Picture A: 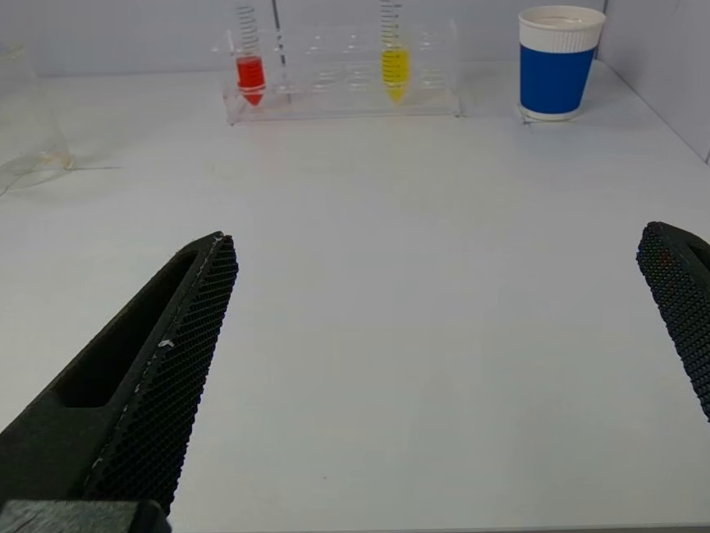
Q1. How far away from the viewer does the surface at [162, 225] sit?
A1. approximately 41.4cm

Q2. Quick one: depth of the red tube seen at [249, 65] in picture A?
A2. approximately 53.9cm

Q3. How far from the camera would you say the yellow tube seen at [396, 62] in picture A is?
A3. approximately 53.0cm

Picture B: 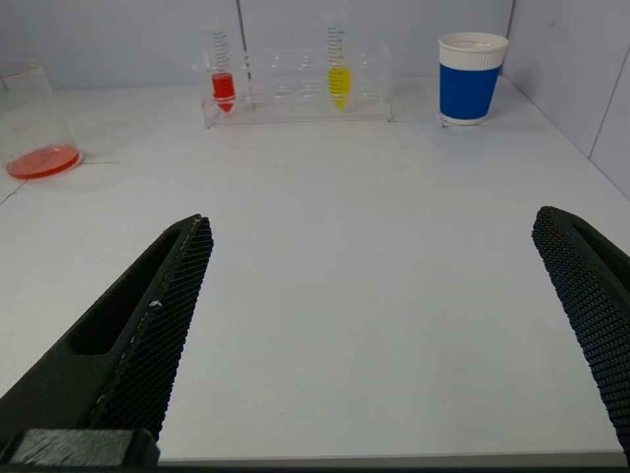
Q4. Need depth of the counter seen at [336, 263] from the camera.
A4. approximately 33.0cm

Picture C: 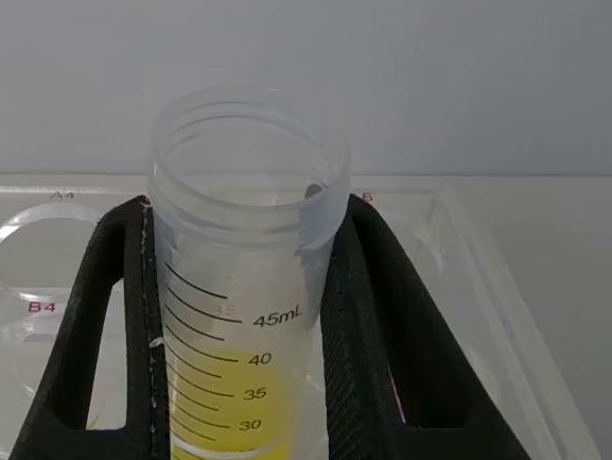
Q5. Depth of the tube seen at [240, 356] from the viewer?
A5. approximately 13.5cm

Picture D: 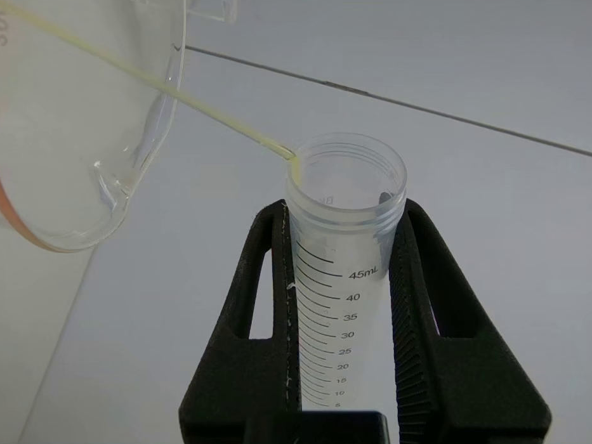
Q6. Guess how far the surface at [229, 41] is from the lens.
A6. approximately 42.3cm

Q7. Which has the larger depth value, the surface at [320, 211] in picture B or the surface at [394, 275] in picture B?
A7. the surface at [320, 211] in picture B

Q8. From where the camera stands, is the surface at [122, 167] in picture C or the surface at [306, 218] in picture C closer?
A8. the surface at [306, 218] in picture C

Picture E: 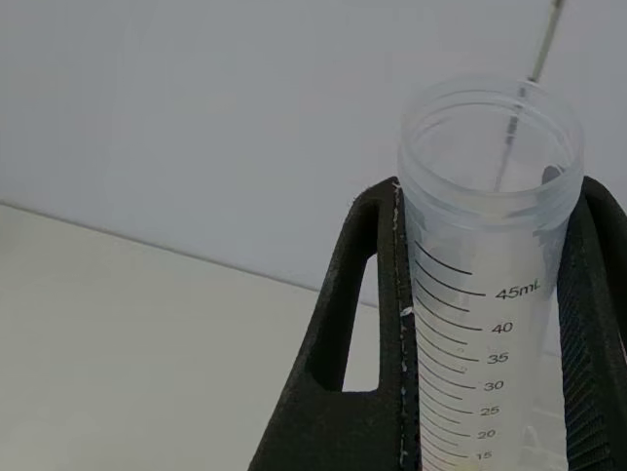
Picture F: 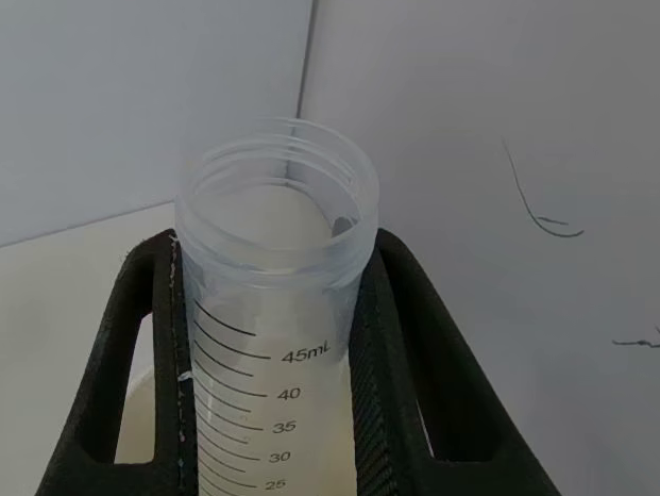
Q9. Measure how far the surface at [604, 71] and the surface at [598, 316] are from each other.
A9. approximately 6.4cm

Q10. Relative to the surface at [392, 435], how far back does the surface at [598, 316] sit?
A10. approximately 11.1cm

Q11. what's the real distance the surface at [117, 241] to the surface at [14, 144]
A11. approximately 6.6cm

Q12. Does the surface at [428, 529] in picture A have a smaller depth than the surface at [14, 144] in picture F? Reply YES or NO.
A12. YES

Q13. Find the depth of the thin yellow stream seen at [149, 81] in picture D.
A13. approximately 37.4cm

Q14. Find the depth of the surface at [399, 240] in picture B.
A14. approximately 34.7cm

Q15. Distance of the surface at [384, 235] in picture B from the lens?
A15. approximately 35.3cm

